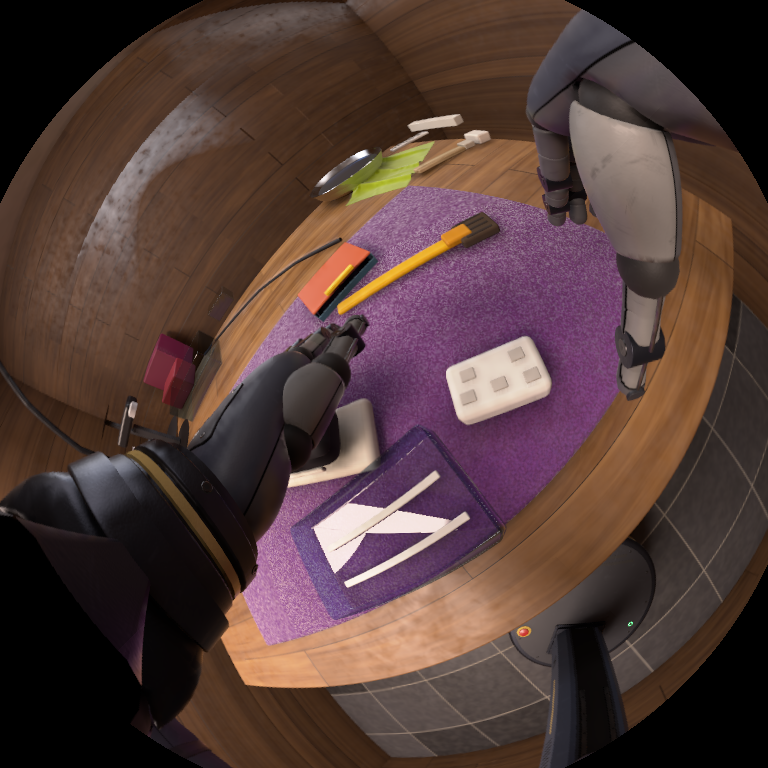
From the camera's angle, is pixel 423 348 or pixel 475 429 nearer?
pixel 475 429

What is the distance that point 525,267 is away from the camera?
0.361 m

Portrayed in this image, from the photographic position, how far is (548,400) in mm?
286

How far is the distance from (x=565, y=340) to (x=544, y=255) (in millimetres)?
173

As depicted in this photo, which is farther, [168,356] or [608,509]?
[168,356]

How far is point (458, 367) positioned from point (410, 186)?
2.260 ft

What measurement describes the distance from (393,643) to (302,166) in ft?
6.714

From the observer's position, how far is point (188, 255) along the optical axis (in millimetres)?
1095

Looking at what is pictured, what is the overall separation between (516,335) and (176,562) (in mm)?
403

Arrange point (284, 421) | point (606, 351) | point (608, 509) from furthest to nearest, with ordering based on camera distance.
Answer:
1. point (606, 351)
2. point (608, 509)
3. point (284, 421)

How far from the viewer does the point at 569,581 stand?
19.3 centimetres

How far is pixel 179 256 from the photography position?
106.0 cm

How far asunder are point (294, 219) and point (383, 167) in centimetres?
78.5

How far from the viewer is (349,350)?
139mm

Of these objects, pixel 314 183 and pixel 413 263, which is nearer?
pixel 413 263

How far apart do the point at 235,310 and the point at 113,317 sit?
1.019 metres

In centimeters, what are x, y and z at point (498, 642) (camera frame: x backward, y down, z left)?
(-61.8, 112.5, -49.8)

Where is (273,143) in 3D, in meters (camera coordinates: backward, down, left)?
(-0.931, -1.423, 0.654)

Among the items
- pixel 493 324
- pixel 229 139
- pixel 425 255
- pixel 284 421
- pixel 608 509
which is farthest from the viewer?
pixel 229 139

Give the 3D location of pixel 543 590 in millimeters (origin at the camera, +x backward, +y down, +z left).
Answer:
(-206, 266, -205)

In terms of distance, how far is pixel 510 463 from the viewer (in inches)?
11.34

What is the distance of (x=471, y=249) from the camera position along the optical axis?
43.4 cm

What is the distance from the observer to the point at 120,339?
1.048m
